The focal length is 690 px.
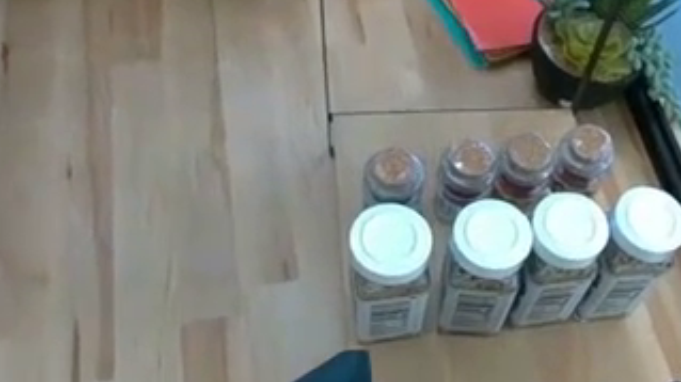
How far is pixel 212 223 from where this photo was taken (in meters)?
0.564

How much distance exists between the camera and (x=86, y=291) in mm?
535

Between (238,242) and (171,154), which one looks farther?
(171,154)

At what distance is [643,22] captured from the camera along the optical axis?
0.569m

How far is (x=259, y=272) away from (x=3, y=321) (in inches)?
6.92

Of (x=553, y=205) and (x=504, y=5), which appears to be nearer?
(x=553, y=205)

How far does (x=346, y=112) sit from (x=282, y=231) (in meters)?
0.130

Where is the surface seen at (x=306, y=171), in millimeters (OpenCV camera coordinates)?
(-25, -15, 589)

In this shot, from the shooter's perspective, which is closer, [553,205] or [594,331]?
[553,205]

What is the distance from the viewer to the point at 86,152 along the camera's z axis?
1.977 feet

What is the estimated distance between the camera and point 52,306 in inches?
20.83

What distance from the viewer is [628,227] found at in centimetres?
37.7

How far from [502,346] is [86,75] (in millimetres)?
425

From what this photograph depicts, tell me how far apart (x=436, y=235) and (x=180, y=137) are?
0.783 ft

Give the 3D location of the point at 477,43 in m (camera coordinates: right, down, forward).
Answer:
(0.128, -0.136, 0.645)

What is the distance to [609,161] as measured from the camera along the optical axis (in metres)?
0.472

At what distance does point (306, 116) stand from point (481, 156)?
20.3 centimetres

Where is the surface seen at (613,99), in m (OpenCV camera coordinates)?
(0.244, -0.083, 0.596)

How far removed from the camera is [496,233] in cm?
37.6

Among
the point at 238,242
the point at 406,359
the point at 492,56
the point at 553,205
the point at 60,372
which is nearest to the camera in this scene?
the point at 553,205

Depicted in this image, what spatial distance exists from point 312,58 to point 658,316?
0.378 m

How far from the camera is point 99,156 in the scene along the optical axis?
60.0 centimetres

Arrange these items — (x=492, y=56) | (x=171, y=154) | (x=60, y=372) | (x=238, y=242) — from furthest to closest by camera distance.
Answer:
1. (x=492, y=56)
2. (x=171, y=154)
3. (x=238, y=242)
4. (x=60, y=372)
